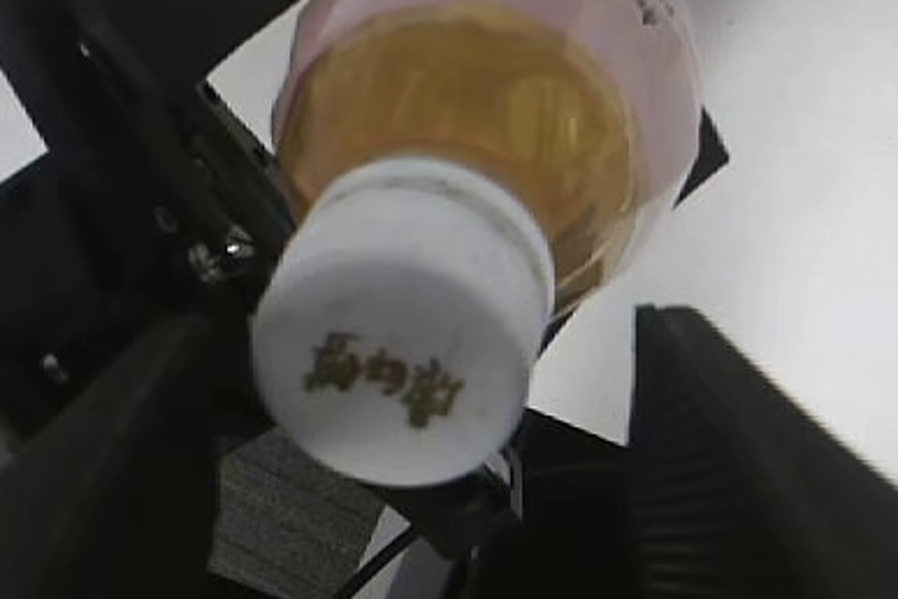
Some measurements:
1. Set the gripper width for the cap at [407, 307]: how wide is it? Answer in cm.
2.6cm.
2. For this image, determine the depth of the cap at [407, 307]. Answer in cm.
10.4cm.
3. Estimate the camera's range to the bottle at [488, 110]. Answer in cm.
12.9cm.
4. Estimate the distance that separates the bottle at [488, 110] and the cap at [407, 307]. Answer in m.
0.033m.
